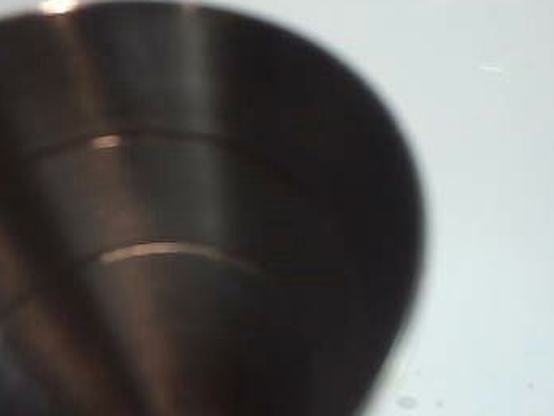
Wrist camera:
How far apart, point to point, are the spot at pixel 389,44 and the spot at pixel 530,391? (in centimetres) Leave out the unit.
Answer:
13.2
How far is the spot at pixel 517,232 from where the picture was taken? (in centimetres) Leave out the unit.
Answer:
19.2
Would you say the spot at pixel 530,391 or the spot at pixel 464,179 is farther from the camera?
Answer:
spot at pixel 464,179
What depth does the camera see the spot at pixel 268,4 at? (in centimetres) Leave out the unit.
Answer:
27.5
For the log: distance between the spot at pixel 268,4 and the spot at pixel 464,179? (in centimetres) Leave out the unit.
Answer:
11.3
